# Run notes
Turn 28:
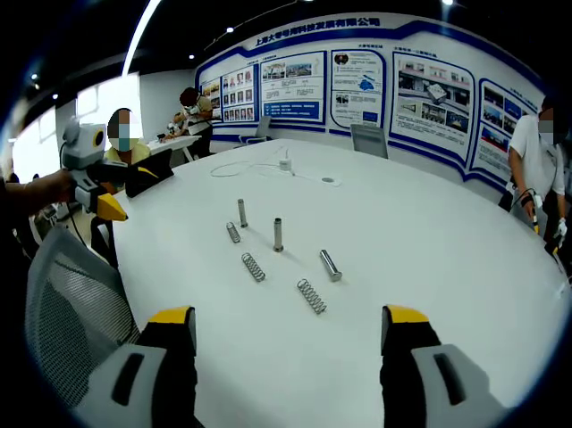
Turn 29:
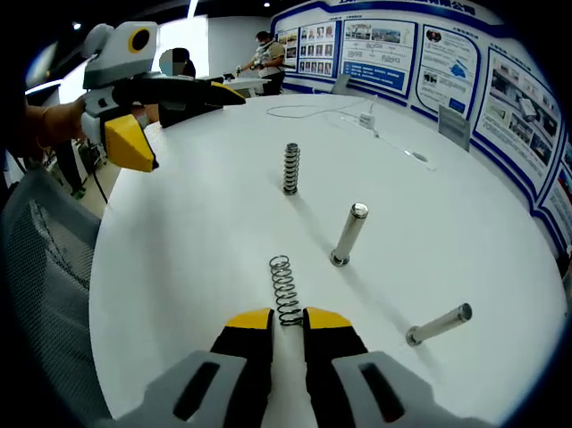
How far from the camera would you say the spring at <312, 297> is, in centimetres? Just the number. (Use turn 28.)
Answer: 22.8
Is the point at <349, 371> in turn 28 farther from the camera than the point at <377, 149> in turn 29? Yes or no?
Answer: No.
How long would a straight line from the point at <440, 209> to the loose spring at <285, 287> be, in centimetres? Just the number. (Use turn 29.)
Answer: 24.4
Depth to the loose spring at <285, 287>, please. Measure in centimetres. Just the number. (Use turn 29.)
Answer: 13.6
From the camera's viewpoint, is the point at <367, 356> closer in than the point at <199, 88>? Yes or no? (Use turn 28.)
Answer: Yes.
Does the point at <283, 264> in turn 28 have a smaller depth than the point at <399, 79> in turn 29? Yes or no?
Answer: Yes.
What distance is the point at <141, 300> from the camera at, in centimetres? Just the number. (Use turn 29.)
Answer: 11.3
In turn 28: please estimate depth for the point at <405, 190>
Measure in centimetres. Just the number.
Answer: 55.0
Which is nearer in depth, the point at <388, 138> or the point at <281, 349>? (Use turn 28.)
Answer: point at <281, 349>
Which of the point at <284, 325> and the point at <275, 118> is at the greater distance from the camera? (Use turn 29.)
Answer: point at <275, 118>
